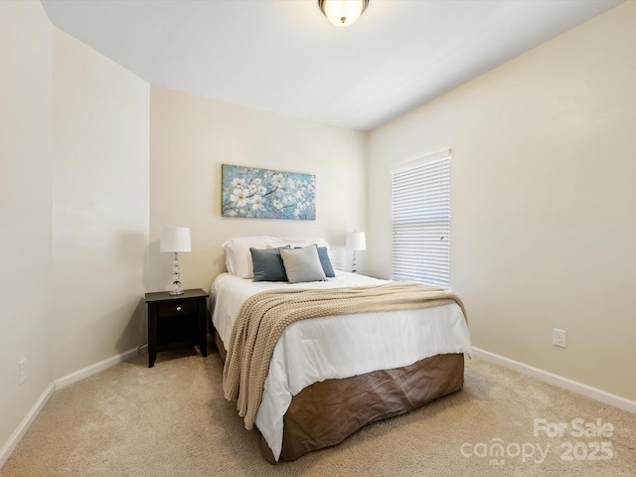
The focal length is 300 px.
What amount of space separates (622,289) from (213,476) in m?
2.62

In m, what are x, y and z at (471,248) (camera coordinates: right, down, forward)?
(1.47, 0.10, 2.86)

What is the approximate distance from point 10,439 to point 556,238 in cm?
355

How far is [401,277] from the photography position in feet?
12.0

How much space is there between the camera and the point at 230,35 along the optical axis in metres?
2.22

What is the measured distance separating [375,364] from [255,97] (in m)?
2.87

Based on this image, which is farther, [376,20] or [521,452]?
[376,20]

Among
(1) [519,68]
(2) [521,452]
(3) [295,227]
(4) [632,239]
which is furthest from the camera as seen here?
(3) [295,227]

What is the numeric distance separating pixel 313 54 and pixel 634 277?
9.02ft

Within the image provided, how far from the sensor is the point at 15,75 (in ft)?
5.24

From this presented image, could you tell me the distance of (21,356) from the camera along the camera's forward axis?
1640 millimetres

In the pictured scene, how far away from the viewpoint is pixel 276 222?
141 inches

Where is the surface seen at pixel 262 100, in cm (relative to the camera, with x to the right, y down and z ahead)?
(-61, -151, 327)

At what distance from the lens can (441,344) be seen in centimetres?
194

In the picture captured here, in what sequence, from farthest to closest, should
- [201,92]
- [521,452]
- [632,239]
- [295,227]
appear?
[295,227]
[201,92]
[632,239]
[521,452]

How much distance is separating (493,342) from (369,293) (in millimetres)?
1504

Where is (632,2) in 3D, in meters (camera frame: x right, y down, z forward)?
(1.99, -1.49, 1.89)

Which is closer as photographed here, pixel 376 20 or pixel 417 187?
pixel 376 20

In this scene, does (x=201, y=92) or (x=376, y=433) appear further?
(x=201, y=92)

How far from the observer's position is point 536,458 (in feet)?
4.81

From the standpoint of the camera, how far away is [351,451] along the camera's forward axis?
4.92 feet

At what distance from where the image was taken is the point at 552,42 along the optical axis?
2.27m

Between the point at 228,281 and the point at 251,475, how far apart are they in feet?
5.37
